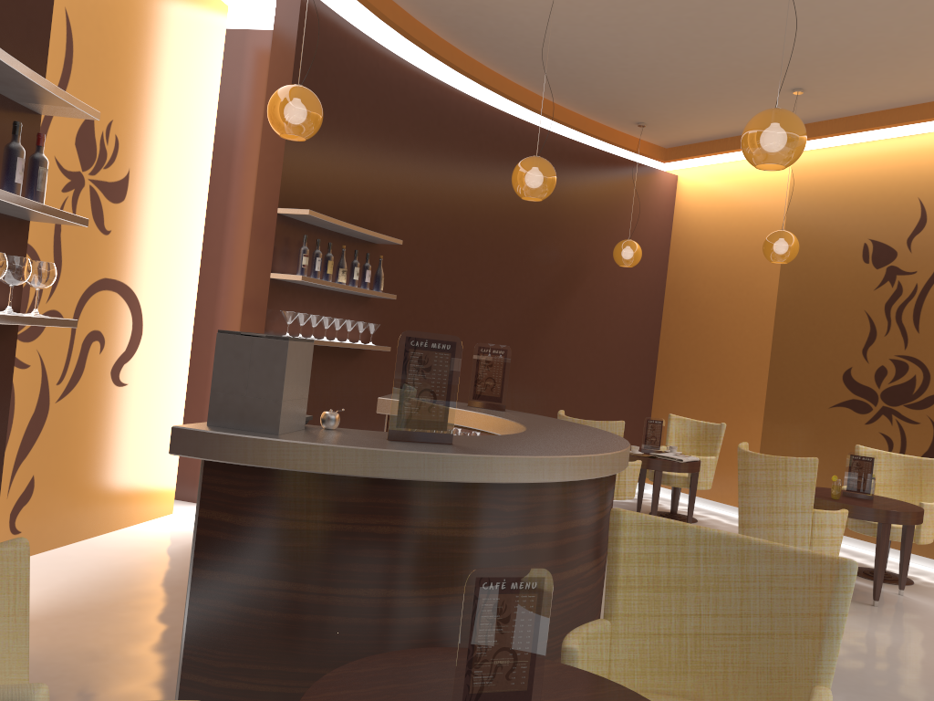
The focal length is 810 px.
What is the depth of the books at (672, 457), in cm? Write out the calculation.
Edges: (650, 453), (699, 460)
True span: about 44.8 cm
Apparent span = sqrt((699 - 650)^2 + (460 - 453)^2) = 49 px
Distance from the camera = focal length * true span / apparent span = 810 * 44.8 / 49 = 740.6 cm
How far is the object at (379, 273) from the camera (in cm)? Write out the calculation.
Edges: (382, 255), (376, 291)
True span: about 29.1 cm
Apparent span = sqrt((382 - 376)^2 + (291 - 255)^2) = 36 px
Distance from the camera = focal length * true span / apparent span = 810 * 29.1 / 36 = 654.8 cm
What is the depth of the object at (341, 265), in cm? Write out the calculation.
Edges: (345, 246), (337, 283)
True span: about 28.3 cm
Apparent span = sqrt((345 - 337)^2 + (283 - 246)^2) = 38 px
Distance from the camera = focal length * true span / apparent span = 810 * 28.3 / 38 = 603.2 cm
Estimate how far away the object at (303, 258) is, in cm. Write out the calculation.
Edges: (305, 235), (301, 275)
True span: about 27.9 cm
Apparent span = sqrt((305 - 301)^2 + (275 - 235)^2) = 40 px
Distance from the camera = focal length * true span / apparent span = 810 * 27.9 / 40 = 565.0 cm
